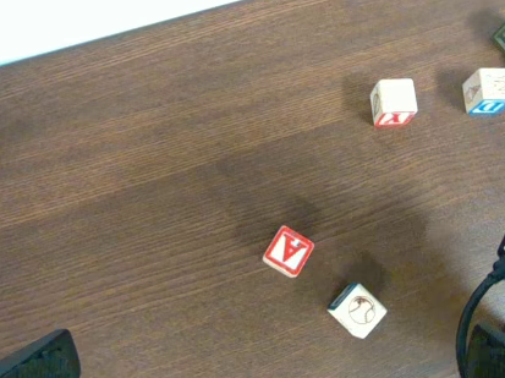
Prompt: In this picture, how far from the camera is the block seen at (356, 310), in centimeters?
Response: 30.3 centimeters

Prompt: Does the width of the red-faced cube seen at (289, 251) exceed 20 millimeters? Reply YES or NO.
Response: YES

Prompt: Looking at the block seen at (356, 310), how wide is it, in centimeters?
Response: 3.4 centimeters

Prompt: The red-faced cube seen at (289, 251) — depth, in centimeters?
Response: 31.0 centimeters

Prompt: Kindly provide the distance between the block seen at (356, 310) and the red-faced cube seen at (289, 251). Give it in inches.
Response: 2.7 inches

